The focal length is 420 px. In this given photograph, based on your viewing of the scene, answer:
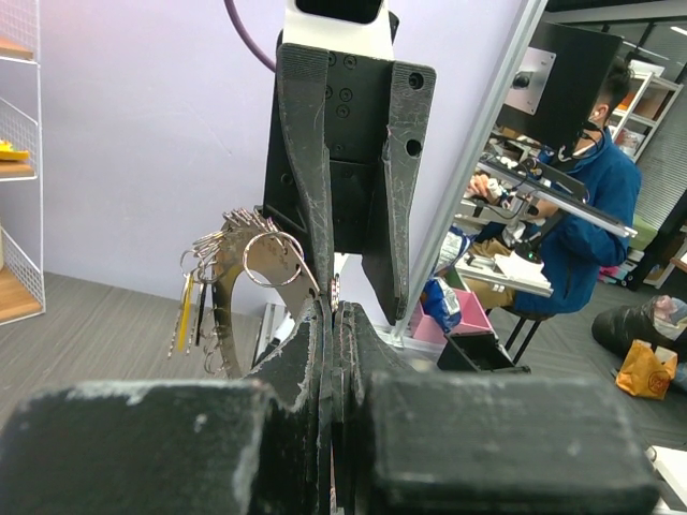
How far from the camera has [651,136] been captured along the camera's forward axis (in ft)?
13.988

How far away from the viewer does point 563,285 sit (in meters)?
1.506

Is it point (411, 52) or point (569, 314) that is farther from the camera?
point (569, 314)

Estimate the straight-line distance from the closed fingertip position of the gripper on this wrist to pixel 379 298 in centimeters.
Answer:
4.0

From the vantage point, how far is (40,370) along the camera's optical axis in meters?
0.607

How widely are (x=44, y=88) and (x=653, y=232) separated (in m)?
4.739

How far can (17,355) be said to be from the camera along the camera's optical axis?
62.0 cm

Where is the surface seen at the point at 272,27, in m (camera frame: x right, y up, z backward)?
(-0.117, 0.375, -0.674)

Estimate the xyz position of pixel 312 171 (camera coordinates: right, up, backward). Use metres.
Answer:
(-0.013, 0.037, -0.177)

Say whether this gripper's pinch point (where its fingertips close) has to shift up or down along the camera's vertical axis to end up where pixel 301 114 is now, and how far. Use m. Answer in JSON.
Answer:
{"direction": "up", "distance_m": 0.082}

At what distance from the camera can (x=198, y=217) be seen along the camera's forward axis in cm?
81.2

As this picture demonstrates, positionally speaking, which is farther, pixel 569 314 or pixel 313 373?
pixel 569 314

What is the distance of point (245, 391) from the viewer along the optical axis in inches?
1.34

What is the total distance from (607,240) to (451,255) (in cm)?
72.4

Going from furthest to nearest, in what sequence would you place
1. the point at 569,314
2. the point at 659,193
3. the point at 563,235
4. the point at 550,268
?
the point at 659,193
the point at 569,314
the point at 550,268
the point at 563,235

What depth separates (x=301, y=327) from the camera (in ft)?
0.365

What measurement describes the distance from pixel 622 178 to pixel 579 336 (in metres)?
2.233

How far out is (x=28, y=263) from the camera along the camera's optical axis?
715 millimetres

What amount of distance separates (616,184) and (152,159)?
1322mm

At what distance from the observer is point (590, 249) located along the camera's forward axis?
52.93 inches

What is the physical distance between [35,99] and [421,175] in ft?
2.232

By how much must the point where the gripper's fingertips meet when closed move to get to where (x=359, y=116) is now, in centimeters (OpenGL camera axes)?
(1.1, 8.9, -5.8)

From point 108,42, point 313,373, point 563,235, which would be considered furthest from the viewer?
point 563,235

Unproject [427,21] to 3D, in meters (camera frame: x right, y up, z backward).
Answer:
(0.136, 0.388, -0.681)

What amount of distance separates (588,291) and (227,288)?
1674mm

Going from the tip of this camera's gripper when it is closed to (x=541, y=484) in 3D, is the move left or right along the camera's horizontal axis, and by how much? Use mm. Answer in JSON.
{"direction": "right", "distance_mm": 17}

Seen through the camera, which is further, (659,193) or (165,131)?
(659,193)
